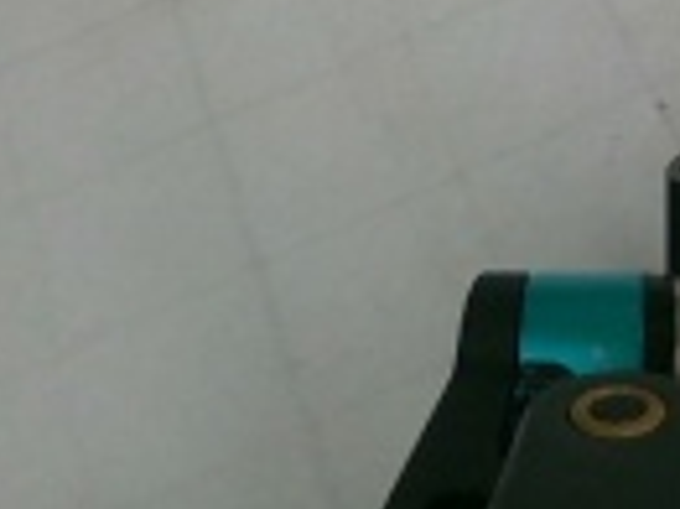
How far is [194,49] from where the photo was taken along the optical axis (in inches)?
5.70

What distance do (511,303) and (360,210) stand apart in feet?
0.17

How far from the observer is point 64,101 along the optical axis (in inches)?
5.84

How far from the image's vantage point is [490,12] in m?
0.13

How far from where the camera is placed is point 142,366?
131mm

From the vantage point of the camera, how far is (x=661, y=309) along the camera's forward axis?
7.6cm

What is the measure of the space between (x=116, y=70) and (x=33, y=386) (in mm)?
39

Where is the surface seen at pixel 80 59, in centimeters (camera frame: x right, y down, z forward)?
(-3.0, -2.4, 15.0)

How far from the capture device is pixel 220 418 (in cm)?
12.6

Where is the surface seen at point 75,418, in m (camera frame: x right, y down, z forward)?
(-0.027, 0.017, 0.132)

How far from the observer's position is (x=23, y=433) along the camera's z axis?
13.4 centimetres

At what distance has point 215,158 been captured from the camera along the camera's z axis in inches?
5.42

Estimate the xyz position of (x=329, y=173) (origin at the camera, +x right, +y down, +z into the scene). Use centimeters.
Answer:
(-0.1, -0.9, 13.2)

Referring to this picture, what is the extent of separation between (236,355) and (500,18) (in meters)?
0.05

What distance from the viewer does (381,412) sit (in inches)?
4.70

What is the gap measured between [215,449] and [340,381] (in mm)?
14
